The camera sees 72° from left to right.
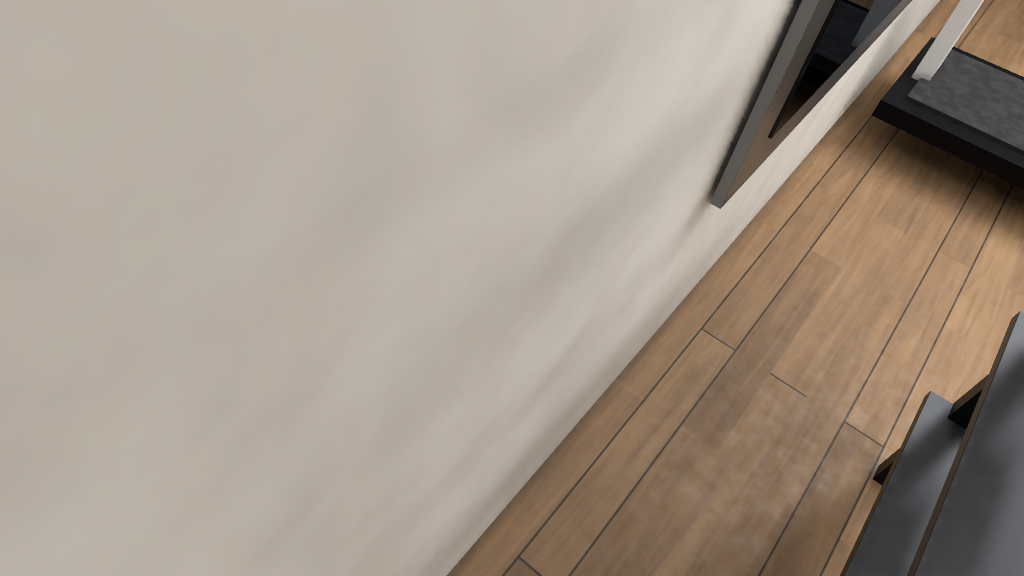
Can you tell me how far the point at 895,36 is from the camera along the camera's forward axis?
10.523ft

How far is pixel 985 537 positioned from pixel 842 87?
195.0 cm

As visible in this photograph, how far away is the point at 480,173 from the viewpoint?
2.309 feet

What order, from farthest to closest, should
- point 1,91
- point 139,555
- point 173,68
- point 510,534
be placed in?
point 510,534
point 139,555
point 173,68
point 1,91

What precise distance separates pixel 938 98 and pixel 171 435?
10.665ft

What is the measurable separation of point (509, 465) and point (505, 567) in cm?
35.3

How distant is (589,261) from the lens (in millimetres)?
1207

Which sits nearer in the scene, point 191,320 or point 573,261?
point 191,320

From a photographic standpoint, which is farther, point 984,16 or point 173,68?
point 984,16

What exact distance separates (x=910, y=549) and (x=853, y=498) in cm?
49.3

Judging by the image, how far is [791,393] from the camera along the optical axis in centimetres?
224.7

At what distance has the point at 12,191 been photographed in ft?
1.092

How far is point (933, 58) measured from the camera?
2931 millimetres

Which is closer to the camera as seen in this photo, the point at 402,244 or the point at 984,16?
the point at 402,244

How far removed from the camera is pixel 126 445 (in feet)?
1.649

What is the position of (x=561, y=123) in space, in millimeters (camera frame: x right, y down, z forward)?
(56, -186, 793)

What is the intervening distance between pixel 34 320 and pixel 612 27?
60.7 centimetres

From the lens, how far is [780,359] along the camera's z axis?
232.8 cm

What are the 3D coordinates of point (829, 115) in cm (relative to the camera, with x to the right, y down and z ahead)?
(129.7, -70.5, 286.4)

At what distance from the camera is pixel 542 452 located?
6.223 feet

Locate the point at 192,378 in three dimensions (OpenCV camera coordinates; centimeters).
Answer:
(-23.7, 6.7, 52.0)

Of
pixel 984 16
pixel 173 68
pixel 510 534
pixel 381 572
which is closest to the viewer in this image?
pixel 173 68

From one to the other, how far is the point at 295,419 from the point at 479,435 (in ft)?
2.043
